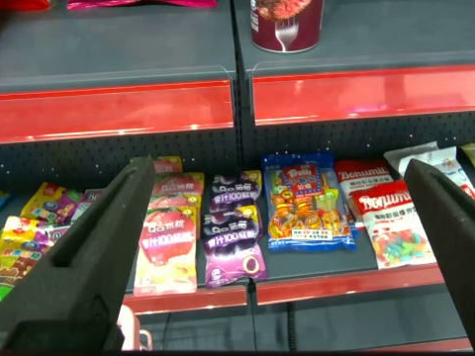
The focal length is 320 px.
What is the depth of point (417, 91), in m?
0.27
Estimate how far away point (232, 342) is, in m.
0.87
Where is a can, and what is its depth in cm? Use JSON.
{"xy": [285, 19], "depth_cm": 26.1}
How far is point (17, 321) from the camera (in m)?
0.06
